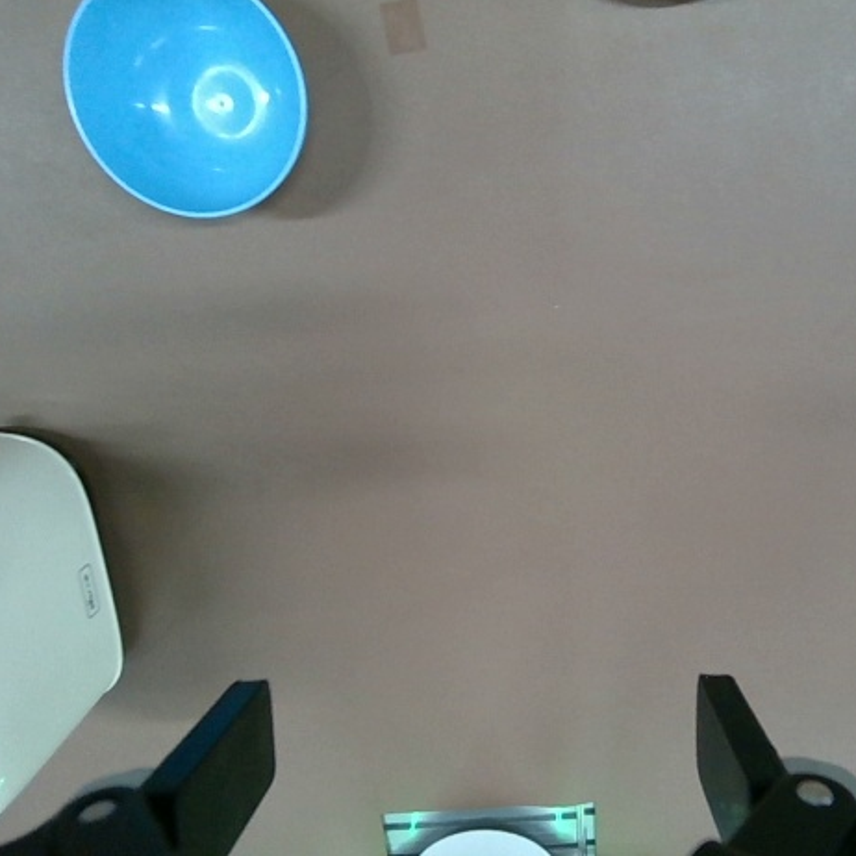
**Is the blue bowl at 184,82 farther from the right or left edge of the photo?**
right

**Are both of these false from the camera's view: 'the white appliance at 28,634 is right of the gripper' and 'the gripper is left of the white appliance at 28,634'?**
yes

